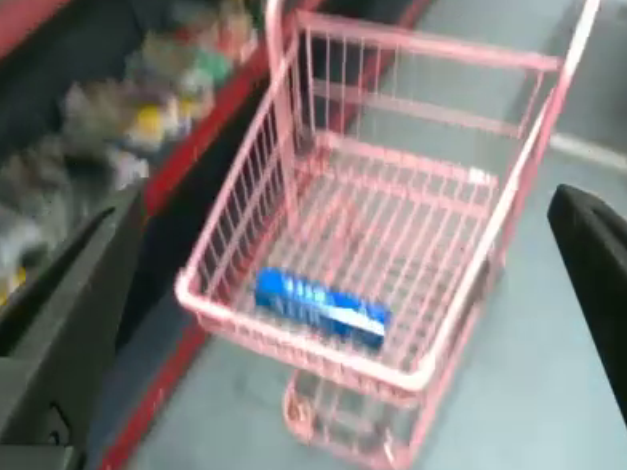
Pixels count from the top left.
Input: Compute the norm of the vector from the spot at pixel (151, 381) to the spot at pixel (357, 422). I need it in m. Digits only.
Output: 0.489
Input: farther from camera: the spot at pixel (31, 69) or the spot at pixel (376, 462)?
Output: spot at pixel (376, 462)
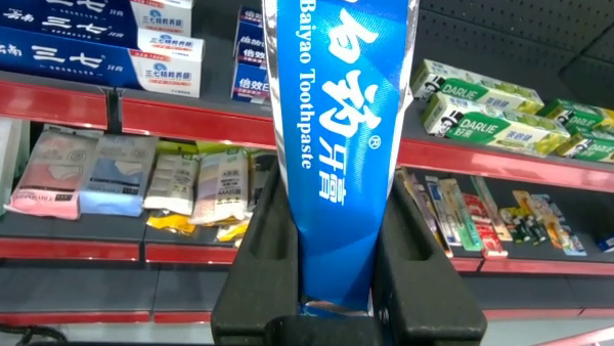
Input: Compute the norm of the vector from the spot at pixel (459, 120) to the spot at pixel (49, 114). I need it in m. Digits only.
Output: 0.508
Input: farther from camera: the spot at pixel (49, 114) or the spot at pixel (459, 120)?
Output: spot at pixel (459, 120)
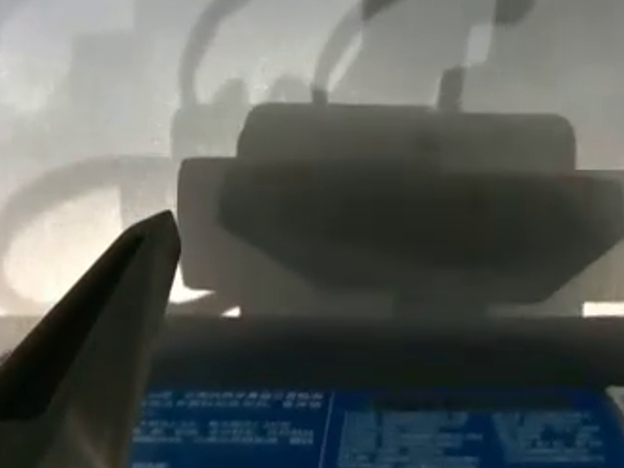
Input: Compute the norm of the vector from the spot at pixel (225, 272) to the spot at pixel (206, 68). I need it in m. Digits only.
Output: 0.047
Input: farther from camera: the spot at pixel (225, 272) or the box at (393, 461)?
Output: spot at pixel (225, 272)
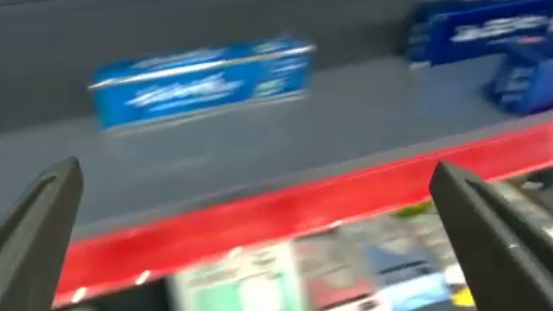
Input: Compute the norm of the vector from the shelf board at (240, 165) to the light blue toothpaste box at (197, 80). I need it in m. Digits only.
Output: 0.092
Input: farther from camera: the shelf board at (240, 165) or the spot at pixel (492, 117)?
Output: spot at pixel (492, 117)
